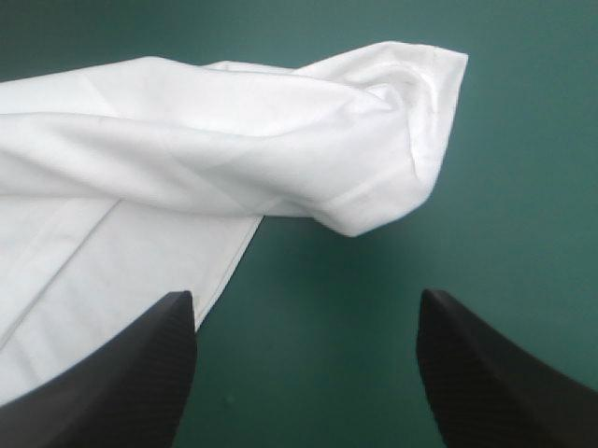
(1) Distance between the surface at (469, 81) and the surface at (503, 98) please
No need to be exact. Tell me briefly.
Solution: I'd say 18 millimeters.
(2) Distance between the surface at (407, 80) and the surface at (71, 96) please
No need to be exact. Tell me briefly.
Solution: I'd say 166 millimeters.
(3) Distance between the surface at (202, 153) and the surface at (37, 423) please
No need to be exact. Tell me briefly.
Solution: I'd say 143 millimeters.
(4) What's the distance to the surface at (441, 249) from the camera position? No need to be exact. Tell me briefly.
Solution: Estimated at 228 millimeters.
